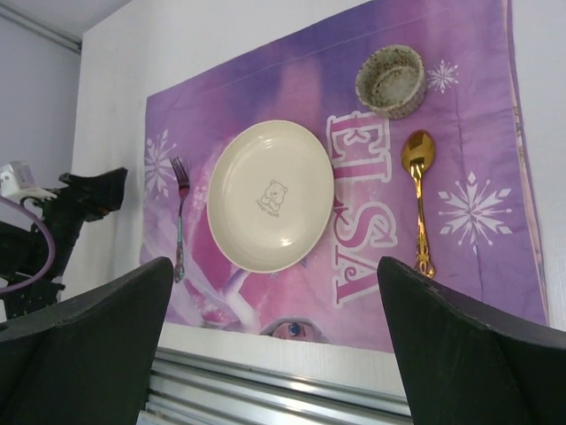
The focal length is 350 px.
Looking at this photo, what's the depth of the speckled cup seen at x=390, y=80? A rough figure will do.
16 in
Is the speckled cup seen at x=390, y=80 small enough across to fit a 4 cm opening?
no
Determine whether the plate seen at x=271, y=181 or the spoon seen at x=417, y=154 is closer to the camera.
the spoon
